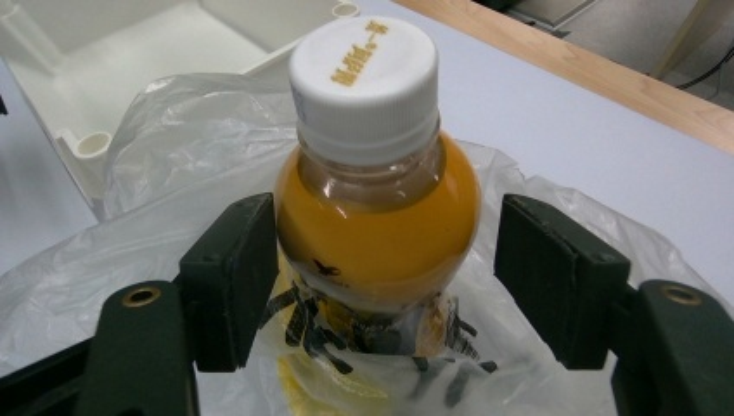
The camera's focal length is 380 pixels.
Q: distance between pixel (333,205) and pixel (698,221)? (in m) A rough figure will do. about 0.26 meters
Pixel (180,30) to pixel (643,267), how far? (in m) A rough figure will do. about 0.47 meters
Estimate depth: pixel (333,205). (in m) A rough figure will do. about 0.08 meters
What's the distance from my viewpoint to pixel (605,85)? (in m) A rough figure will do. about 0.34 meters
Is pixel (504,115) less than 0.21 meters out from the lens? no
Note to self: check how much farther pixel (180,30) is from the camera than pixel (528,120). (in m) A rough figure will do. about 0.12 meters
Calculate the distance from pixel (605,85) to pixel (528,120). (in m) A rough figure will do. about 0.11 meters
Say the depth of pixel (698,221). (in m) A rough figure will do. about 0.23 meters
